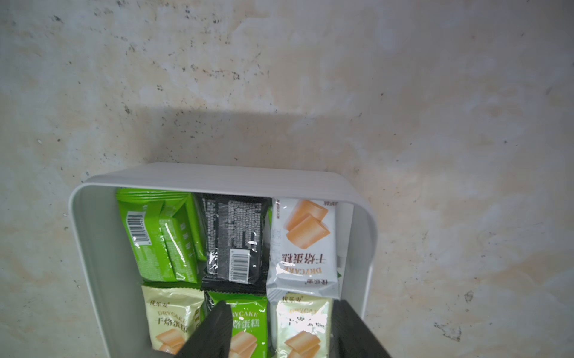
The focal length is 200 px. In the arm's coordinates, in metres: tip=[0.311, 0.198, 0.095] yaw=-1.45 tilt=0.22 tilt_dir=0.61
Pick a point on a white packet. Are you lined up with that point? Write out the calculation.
White packet: pixel (303, 244)
Where the gripper would land: (291, 243)
Gap right in the picture ≈ 0.009 m
Gap up in the picture ≈ 0.000 m
Picture right, in the arm's axes = (cos(yaw), sin(yaw)) = (cos(-1.45), sin(-1.45)) = (0.121, -0.993)
Picture up, in the arm's axes = (-sin(yaw), cos(yaw)) = (0.993, 0.121)
Move = gap right × picture right + gap up × picture up = 0.009 × (0.121, -0.993) + 0.000 × (0.993, 0.121) = (0.001, -0.009) m
New position = tip + move = (0.311, 0.198) + (0.001, -0.009) = (0.312, 0.189) m
Distance to move = √(0.001² + (-0.009)²) = 0.009 m
Lined up (within 0.02 m)? 0.009 < 0.02, so yes
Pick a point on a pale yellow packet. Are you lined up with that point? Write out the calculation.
Pale yellow packet: pixel (172, 305)
Where the gripper would land: (291, 243)
Gap right in the picture ≈ -0.097 m
Gap up in the picture ≈ -0.057 m
Picture right, in the arm's axes = (cos(yaw), sin(yaw)) = (cos(-1.45), sin(-1.45)) = (0.121, -0.993)
Picture up, in the arm's axes = (-sin(yaw), cos(yaw)) = (0.993, 0.121)
Move = gap right × picture right + gap up × picture up = -0.097 × (0.121, -0.993) + (-0.057) × (0.993, 0.121) = (-0.068, 0.089) m
New position = tip + move = (0.311, 0.198) + (-0.068, 0.089) = (0.243, 0.287) m
Distance to move = √((-0.068)² + 0.089²) = 0.112 m
Lined up (within 0.02 m)? 0.112 ≥ 0.02, so no
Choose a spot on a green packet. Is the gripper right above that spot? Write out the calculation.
Green packet: pixel (248, 346)
Where the gripper would land: (291, 243)
Gap right in the picture ≈ -0.034 m
Gap up in the picture ≈ -0.089 m
Picture right, in the arm's axes = (cos(yaw), sin(yaw)) = (cos(-1.45), sin(-1.45)) = (0.121, -0.993)
Picture up, in the arm's axes = (-sin(yaw), cos(yaw)) = (0.993, 0.121)
Move = gap right × picture right + gap up × picture up = -0.034 × (0.121, -0.993) + (-0.089) × (0.993, 0.121) = (-0.092, 0.023) m
New position = tip + move = (0.311, 0.198) + (-0.092, 0.023) = (0.219, 0.221) m
Distance to move = √((-0.092)² + 0.023²) = 0.095 m
Lined up (within 0.02 m)? 0.095 ≥ 0.02, so no
